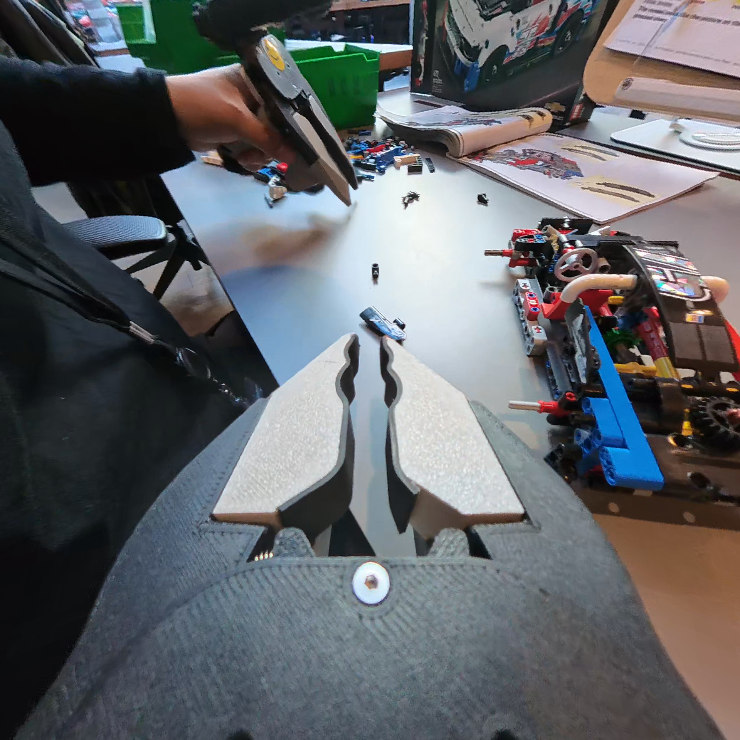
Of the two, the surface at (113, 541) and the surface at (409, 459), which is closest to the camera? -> The surface at (409, 459).
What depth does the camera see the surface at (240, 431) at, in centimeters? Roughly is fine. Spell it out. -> Eight centimetres.
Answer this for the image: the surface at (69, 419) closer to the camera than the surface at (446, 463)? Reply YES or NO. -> NO.
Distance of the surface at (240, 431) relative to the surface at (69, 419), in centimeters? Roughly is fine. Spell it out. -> Twelve centimetres.
